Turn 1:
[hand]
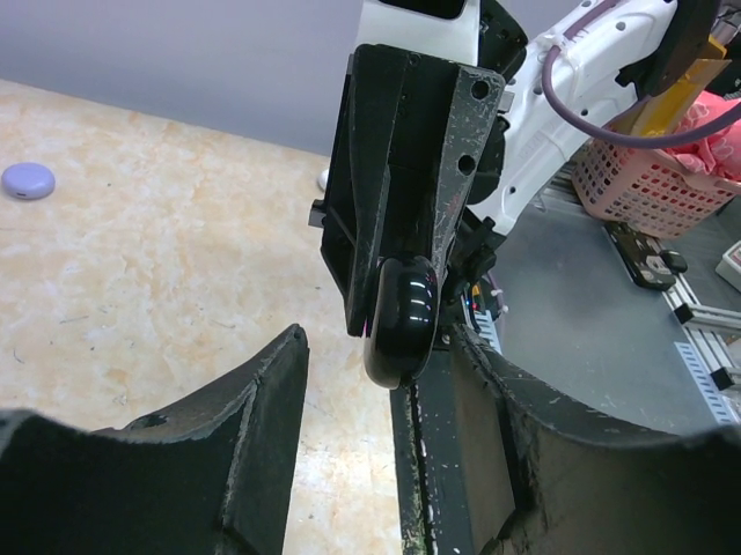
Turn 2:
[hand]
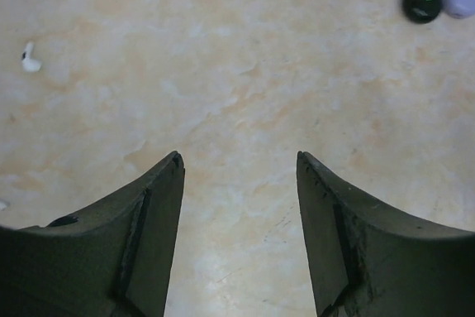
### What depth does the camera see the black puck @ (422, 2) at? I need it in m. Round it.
0.39 m

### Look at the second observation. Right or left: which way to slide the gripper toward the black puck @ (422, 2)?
Right

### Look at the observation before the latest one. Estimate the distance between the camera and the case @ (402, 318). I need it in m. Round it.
0.14 m

